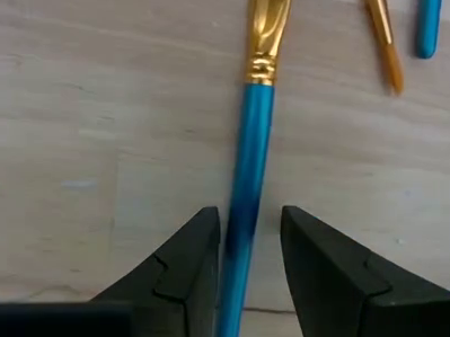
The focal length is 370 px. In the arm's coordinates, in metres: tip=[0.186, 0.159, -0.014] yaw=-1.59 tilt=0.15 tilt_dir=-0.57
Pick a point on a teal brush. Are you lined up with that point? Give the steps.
Teal brush: at (250, 133)
Going straight down, the gripper lands at: (256, 226)
Error right in the picture ~ -0.004 m
Error up in the picture ~ 0.028 m
Picture right, in the arm's axes = (cos(yaw), sin(yaw)) = (cos(-1.59), sin(-1.59)) = (-0.019, -1.000)
Picture up, in the arm's axes = (-sin(yaw), cos(yaw)) = (1.000, -0.019)
Move = error right * picture right + error up * picture up = -0.004 * (-0.019, -1.000) + 0.028 * (1.000, -0.019) = (0.028, 0.003) m
Target = tip + move = (0.186, 0.159) + (0.028, 0.003) = (0.214, 0.162) m
Distance to move = sqrt(0.028**2 + 0.003**2) = 0.028 m
Lined up (within 0.02 m)? 0.028 >= 0.02, so no
